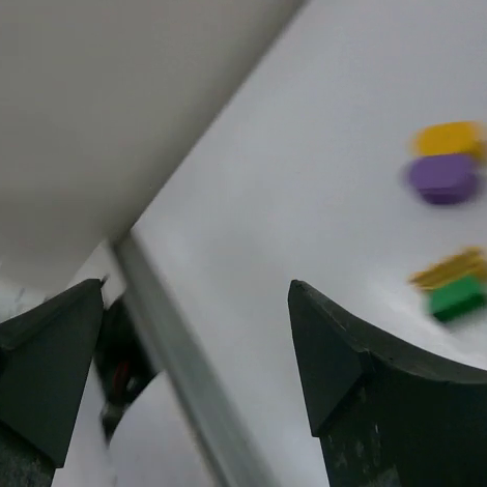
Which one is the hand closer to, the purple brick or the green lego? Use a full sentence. Of the purple brick and the green lego, the fingers are closer to the green lego.
